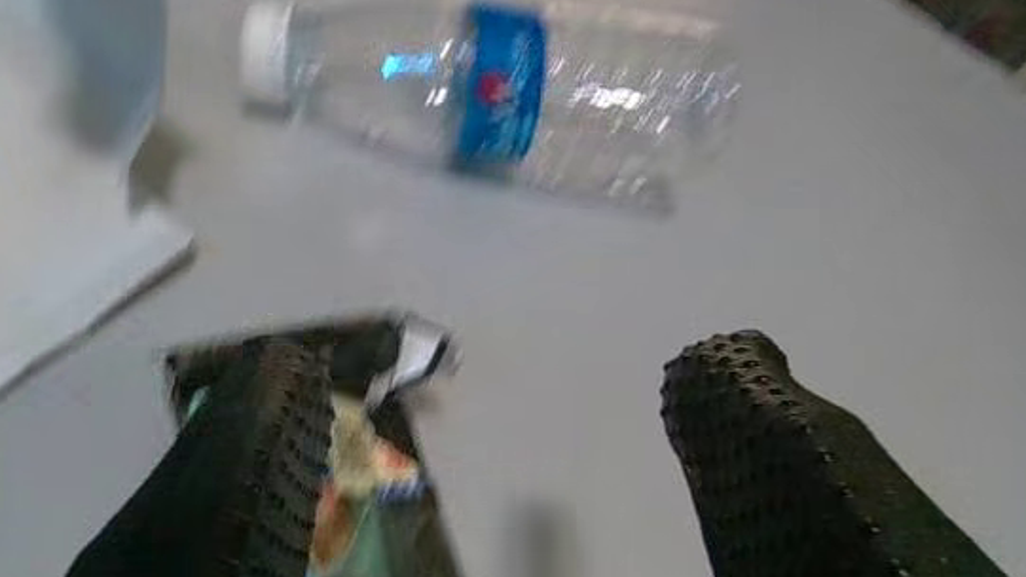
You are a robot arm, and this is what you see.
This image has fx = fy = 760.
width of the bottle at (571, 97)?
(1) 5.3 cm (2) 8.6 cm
(1) 5.3 cm

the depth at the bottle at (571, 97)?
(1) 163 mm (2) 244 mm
(2) 244 mm

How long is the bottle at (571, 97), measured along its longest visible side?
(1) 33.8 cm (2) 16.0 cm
(2) 16.0 cm

